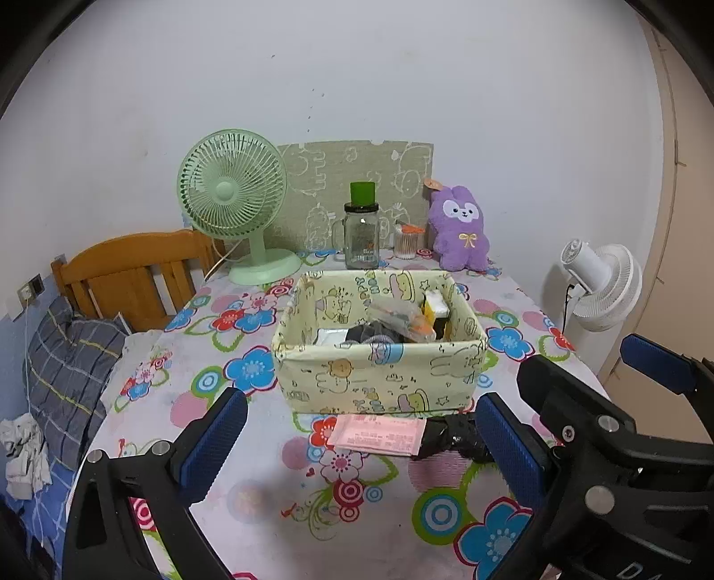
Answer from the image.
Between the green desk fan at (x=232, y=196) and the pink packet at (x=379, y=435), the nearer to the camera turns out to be the pink packet.
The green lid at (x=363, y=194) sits 0.519 metres from the camera.
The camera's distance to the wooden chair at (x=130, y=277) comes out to 0.681 metres.
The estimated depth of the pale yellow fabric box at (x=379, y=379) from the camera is 0.247 metres.
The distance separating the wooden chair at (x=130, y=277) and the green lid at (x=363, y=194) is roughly 0.809 metres.
